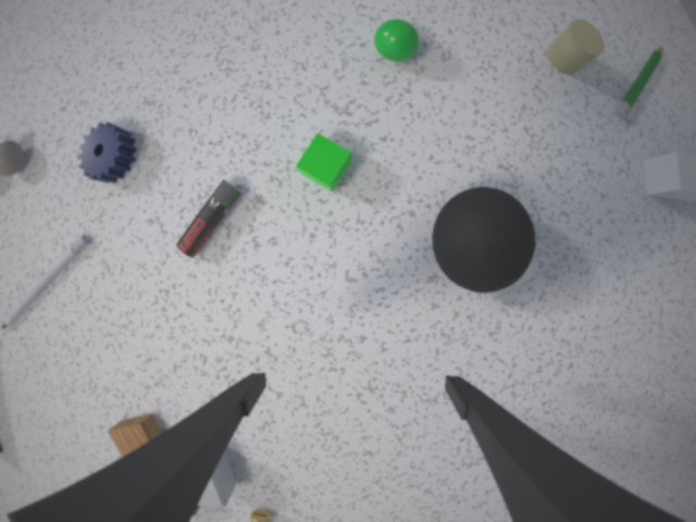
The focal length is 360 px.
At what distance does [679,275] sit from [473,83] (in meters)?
0.23

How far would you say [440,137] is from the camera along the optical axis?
8.24 inches

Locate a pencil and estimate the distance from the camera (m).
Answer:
(638, 84), 0.194 m

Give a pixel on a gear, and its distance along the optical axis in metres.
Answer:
(112, 154), 0.193 metres

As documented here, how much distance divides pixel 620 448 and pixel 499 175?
255 millimetres

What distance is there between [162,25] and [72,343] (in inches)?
9.96

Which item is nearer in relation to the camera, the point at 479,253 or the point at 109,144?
the point at 479,253

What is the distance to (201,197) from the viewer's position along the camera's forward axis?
213mm

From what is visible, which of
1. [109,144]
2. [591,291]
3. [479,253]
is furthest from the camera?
[591,291]

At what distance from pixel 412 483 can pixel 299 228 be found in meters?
0.19

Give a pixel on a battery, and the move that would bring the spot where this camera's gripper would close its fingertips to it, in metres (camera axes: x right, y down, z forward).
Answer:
[208,219], offset (-0.085, -0.075, 0.056)

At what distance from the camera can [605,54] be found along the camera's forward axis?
20.3 cm

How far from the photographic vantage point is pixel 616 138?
207mm

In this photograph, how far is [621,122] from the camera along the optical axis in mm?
206

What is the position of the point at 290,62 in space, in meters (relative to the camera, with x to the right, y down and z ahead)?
(-0.037, -0.128, 0.208)

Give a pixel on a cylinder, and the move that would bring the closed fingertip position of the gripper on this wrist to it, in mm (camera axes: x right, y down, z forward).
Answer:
(575, 47), offset (144, -189, 29)

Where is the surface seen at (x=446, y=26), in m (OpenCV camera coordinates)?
(0.067, -0.160, 0.205)

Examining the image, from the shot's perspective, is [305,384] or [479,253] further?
[305,384]

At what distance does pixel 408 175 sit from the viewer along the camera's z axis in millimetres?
211

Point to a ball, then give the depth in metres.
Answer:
[483,239], 0.158 metres

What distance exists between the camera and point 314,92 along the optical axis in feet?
0.69

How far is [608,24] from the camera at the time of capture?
20.1 cm

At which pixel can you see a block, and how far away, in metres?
(324, 162), 0.189 metres
